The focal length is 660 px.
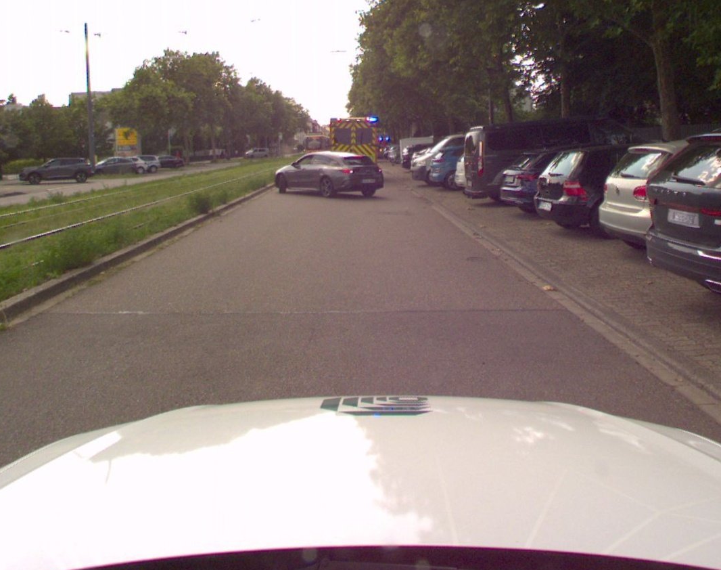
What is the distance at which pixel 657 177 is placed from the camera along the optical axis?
5.99 m

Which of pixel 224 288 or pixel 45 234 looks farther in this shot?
pixel 45 234

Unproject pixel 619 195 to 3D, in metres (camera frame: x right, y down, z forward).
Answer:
(3.29, -1.12, 8.21)

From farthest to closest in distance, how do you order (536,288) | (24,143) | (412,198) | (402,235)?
(24,143), (412,198), (402,235), (536,288)

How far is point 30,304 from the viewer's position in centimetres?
664

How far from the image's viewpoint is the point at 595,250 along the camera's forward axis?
9212 millimetres

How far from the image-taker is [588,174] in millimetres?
10065

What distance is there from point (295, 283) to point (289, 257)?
1.85 meters

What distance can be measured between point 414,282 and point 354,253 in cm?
223

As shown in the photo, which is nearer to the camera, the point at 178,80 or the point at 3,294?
the point at 3,294

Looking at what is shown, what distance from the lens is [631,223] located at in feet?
26.0

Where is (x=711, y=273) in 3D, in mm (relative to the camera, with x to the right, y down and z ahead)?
(2748, -103, 5204)

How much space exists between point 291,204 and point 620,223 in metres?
11.5

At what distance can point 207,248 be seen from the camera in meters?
10.4

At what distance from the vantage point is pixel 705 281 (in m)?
5.27

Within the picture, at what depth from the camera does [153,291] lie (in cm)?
731

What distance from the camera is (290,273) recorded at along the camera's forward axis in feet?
27.1

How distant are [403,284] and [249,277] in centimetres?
189

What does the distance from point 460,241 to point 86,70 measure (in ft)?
143

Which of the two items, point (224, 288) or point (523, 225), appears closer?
point (224, 288)

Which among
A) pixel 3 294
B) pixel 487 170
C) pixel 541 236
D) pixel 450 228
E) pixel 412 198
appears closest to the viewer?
pixel 3 294

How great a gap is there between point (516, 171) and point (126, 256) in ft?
26.1

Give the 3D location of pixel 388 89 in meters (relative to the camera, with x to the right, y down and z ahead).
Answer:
(2.49, -16.92, 55.65)
